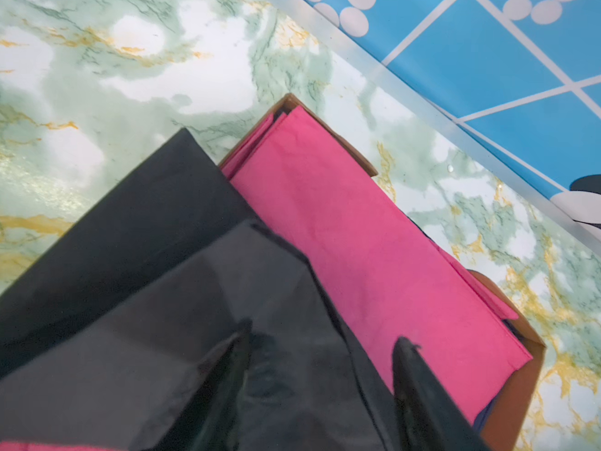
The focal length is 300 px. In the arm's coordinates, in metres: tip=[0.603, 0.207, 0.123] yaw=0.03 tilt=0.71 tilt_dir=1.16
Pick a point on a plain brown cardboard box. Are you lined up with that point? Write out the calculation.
Plain brown cardboard box: pixel (507, 416)
Spot straight below the gripper: (257, 296)
Gap right in the picture ≈ 0.144 m
Gap up in the picture ≈ -0.063 m
Picture right, in the arm's axes = (cos(yaw), sin(yaw)) = (cos(0.03), sin(0.03)) = (1.000, 0.030)
Picture up, in the arm's axes = (-sin(yaw), cos(yaw)) = (-0.030, 1.000)
Move = gap right × picture right + gap up × picture up = 0.144 × (1.000, 0.030) + (-0.063) × (-0.030, 1.000) = (0.146, -0.059) m
New position = tip + move = (0.603, 0.207) + (0.146, -0.059) = (0.749, 0.148) m
Distance to move = √(0.146² + (-0.059)²) = 0.157 m
Lined up (within 0.02 m)? 0.157 ≥ 0.02, so no
